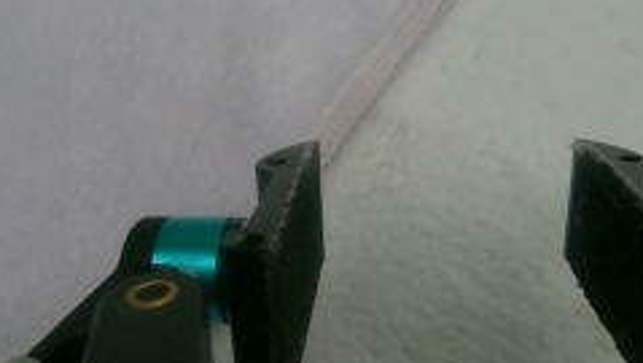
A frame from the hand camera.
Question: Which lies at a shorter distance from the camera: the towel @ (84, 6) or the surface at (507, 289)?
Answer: That's the surface at (507, 289).

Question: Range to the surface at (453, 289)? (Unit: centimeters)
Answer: It's about 11.8 centimeters away.

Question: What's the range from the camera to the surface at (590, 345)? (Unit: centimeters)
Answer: 10.9 centimeters, roughly.

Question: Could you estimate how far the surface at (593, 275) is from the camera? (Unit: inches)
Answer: The depth is 3.7 inches.

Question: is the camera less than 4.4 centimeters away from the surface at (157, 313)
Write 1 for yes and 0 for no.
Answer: 0

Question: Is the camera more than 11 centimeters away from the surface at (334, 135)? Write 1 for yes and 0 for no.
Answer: 1

